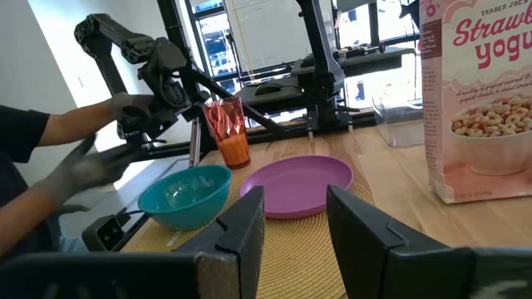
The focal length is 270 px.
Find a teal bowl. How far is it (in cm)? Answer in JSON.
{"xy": [185, 194], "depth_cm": 49.4}
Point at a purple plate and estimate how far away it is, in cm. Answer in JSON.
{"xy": [294, 178], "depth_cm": 51.4}
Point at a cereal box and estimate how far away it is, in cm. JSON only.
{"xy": [475, 30], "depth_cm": 28.4}
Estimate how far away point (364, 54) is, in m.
1.05
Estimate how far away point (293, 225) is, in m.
0.39
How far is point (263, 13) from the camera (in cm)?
306.5
